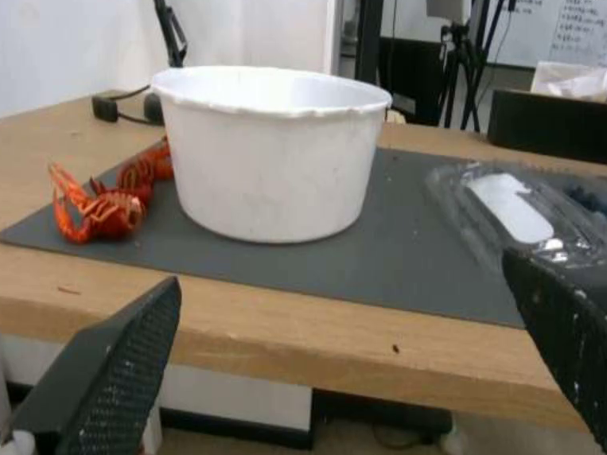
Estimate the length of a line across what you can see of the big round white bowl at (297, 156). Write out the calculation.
Real size ≈ 17.3 cm
Edges: (170, 148), (371, 162)
Apparent size = sqrt((371 - 170)^2 + (162 - 148)^2) = 201 px
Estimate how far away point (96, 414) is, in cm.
7.5
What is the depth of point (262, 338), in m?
0.24
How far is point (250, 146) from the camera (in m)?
0.29
